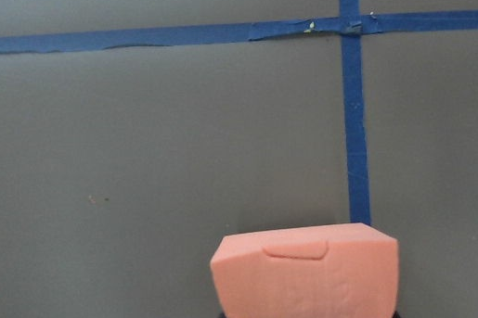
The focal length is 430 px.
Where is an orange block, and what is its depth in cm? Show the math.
Position in the image: (307, 294)
Endpoints: (225, 312), (393, 312)
Span in the image = 393 - 225 = 168 px
Actual span ≈ 5.6 cm
Distance from the camera = focal length · actual span / span in the image = 430 · 5.6 / 168 = 14.3 cm
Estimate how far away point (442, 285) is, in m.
0.204
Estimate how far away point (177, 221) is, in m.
0.208
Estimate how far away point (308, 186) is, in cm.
20.8
